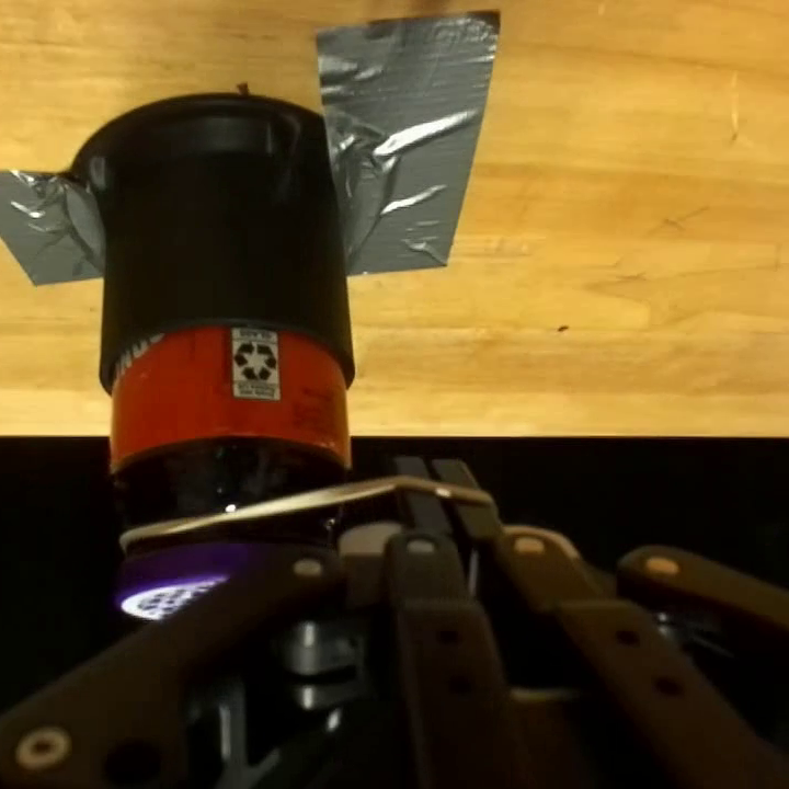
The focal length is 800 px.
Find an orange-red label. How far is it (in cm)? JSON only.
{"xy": [217, 381], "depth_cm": 21.4}
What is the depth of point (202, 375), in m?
0.215
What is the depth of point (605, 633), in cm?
9.8
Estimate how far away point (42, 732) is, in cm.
8.7
